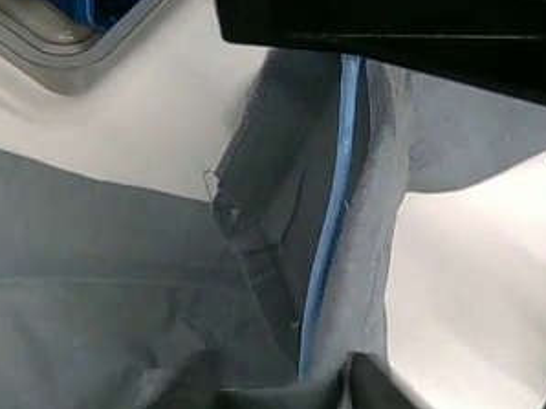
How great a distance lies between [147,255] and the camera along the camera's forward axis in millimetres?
489

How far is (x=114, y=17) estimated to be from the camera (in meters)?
0.52

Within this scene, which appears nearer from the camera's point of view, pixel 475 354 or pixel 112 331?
pixel 112 331

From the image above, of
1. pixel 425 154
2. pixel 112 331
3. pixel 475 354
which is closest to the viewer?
pixel 112 331

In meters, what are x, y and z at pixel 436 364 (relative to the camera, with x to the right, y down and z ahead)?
(0.120, 0.117, 0.511)

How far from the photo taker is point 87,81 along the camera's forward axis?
1.778 feet

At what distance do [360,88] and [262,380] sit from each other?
1.133ft

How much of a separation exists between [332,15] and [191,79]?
0.42m

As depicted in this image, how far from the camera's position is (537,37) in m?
0.14

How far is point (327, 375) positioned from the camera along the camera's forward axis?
0.475 feet

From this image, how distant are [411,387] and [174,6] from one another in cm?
34.7

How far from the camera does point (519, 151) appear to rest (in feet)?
1.96

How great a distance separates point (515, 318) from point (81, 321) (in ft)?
1.05

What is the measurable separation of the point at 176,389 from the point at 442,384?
0.42 m

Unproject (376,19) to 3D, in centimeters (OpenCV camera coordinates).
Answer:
(2.1, -3.7, 14.7)

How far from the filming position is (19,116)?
0.53m

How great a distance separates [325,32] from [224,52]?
43.7cm

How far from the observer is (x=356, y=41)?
151mm

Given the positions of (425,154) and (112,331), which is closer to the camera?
(112,331)

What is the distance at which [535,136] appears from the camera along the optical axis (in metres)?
0.60

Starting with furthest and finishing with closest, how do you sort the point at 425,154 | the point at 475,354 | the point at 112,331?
the point at 425,154, the point at 475,354, the point at 112,331

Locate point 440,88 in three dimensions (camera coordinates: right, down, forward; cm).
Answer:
(14.0, -9.5, 60.3)
